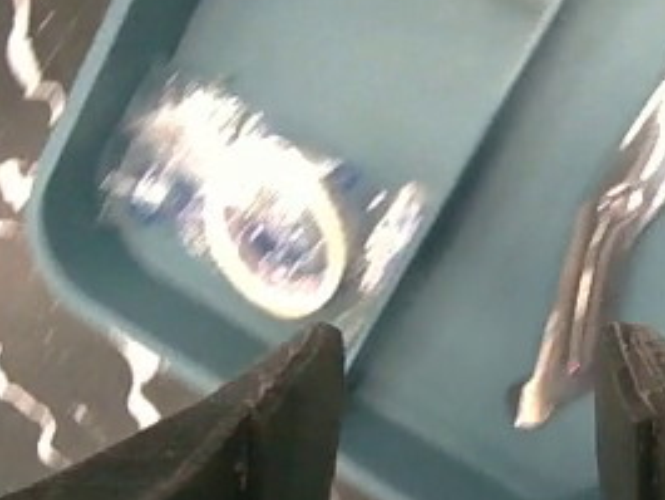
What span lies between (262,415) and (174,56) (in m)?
0.149

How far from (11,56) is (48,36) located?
0.011m

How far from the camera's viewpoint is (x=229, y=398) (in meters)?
0.112

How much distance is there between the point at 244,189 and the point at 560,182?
2.76 inches

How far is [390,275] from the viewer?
0.752 feet

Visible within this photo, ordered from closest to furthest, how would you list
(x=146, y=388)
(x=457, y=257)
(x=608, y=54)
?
(x=608, y=54) < (x=457, y=257) < (x=146, y=388)

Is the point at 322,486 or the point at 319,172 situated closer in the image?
the point at 322,486

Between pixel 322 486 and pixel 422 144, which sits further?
pixel 422 144

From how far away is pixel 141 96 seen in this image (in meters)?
0.232

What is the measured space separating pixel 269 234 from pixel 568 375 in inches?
2.92

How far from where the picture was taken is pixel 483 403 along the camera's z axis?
0.761 ft

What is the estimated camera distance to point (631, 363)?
116 millimetres

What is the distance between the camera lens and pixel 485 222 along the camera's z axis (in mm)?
223

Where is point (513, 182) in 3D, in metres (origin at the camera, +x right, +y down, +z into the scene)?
(0.040, -0.015, 0.218)

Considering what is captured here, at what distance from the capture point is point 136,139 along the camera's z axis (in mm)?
233

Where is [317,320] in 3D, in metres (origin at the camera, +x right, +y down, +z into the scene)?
(-0.003, 0.016, 0.235)

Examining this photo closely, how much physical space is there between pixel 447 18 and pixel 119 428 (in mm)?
132

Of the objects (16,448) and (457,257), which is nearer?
(457,257)

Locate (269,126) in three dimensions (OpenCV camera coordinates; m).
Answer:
(-0.014, -0.028, 0.234)

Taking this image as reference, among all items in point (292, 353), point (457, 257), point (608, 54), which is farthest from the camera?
point (457, 257)

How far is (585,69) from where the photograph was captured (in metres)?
0.208

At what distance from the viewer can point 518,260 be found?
222 millimetres

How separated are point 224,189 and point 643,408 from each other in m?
0.142
